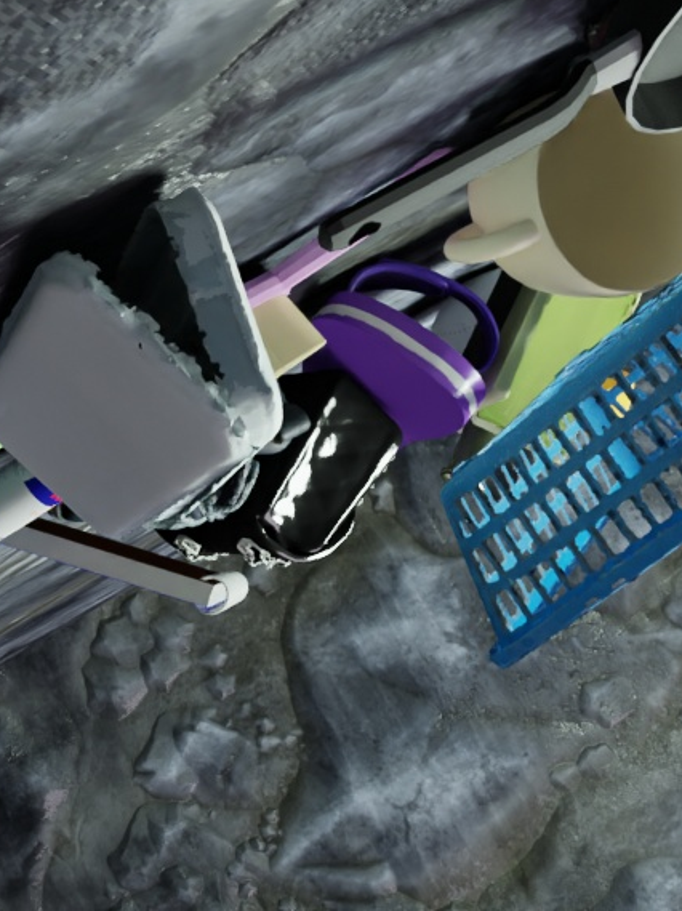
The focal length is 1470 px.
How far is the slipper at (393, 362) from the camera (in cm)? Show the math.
Edges: (351, 274), (480, 406)
Real span across the line of sight ≈ 11.6 cm
Span in the image = √((480 - 351)² + (406 - 274)²) = 185 px
Depth = focal length · real span / span in the image = 1470 · 11.6 / 185 = 92.2 cm
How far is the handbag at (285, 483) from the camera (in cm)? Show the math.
Edges: (346, 372), (194, 561)
Real span across the line of sight ≈ 15.4 cm
Span in the image = √((346 - 194)² + (561 - 372)²) = 243 px
Depth = focal length · real span / span in the image = 1470 · 15.4 / 243 = 93.2 cm
